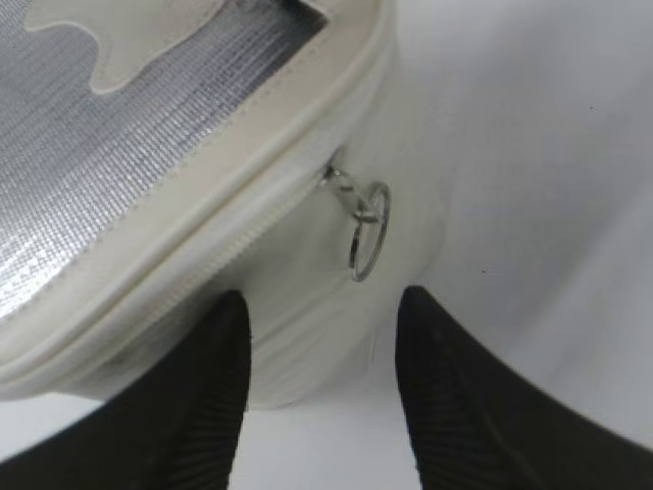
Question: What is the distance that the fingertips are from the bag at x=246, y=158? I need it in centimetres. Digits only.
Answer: 4.6

